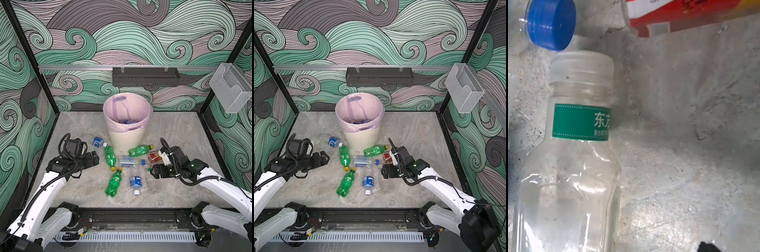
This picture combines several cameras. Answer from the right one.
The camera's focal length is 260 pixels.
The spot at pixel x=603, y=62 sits 15.3 centimeters from the camera.
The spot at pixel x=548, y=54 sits 18.6 centimeters from the camera.
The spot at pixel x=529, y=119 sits 19.4 centimeters from the camera.
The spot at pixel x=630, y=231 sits 19.0 centimeters from the camera.
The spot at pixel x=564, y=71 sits 14.6 centimeters from the camera.
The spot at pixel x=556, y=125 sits 14.6 centimeters from the camera.
